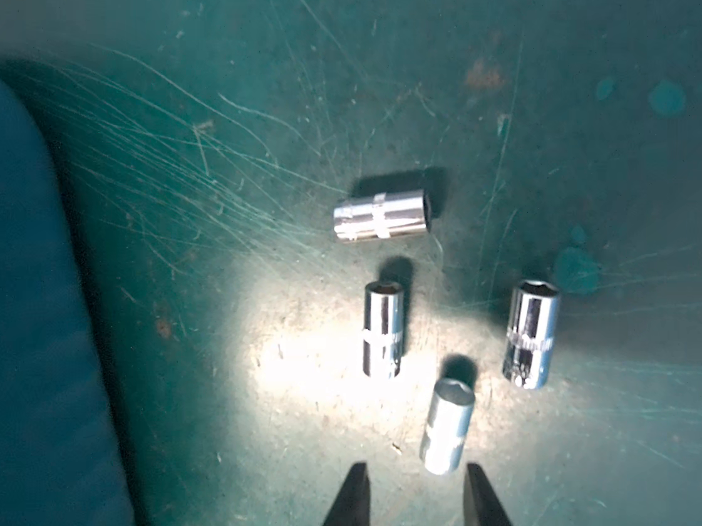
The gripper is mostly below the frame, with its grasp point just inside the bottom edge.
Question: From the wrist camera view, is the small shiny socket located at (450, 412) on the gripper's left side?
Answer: No.

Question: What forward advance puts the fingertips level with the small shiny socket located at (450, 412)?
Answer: About 29 mm.

